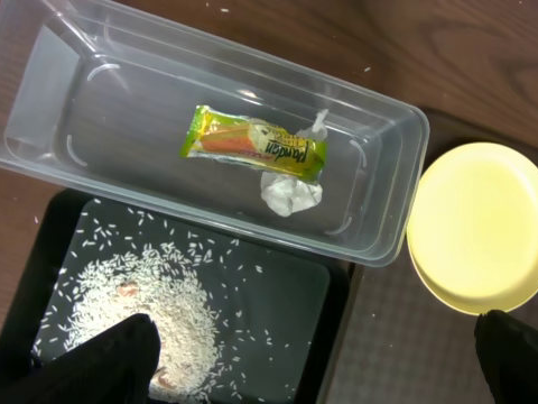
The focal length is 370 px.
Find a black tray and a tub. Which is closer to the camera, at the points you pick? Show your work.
Black tray: at (279, 303), depth ≈ 37.0 cm
Tub: at (20, 147), depth ≈ 30.7 cm
Depths: 30.7 < 37.0
Closer to the camera: tub
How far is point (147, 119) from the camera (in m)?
0.355
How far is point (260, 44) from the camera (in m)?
0.380
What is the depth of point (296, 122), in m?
0.377
